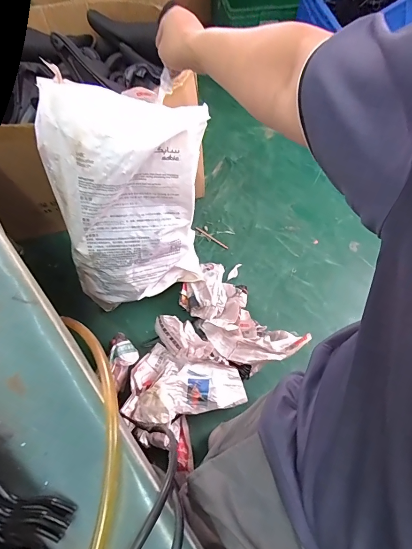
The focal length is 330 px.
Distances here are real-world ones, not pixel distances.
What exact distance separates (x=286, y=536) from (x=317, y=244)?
1.084 meters

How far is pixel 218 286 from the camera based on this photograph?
111.4cm

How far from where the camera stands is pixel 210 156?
1520 millimetres

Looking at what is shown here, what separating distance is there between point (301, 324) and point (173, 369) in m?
0.474

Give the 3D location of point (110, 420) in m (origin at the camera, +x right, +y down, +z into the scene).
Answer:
(-0.093, 0.143, 0.326)

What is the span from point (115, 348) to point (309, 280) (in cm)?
73.3

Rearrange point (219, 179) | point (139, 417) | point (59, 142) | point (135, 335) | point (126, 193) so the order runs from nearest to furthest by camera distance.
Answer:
1. point (59, 142)
2. point (126, 193)
3. point (139, 417)
4. point (135, 335)
5. point (219, 179)

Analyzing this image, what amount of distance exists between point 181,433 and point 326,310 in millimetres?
635

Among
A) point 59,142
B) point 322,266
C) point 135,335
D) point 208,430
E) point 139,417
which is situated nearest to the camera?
point 59,142

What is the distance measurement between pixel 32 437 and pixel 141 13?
115.5 cm

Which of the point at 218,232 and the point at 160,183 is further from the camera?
the point at 218,232

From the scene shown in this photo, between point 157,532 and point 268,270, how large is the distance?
103.0 centimetres

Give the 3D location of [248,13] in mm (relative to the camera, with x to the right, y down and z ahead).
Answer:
(214, -1304, 1658)

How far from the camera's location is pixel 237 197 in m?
1.405

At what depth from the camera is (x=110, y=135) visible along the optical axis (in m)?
0.697

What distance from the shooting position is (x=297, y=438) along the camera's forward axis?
0.393 meters

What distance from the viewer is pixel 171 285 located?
1097 millimetres

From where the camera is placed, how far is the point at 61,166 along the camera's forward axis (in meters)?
0.749

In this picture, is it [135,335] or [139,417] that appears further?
[135,335]

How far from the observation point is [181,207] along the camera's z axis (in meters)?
0.848

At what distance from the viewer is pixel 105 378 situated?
14.24 inches

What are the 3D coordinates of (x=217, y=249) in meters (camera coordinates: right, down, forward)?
(0.045, -0.096, 1.288)
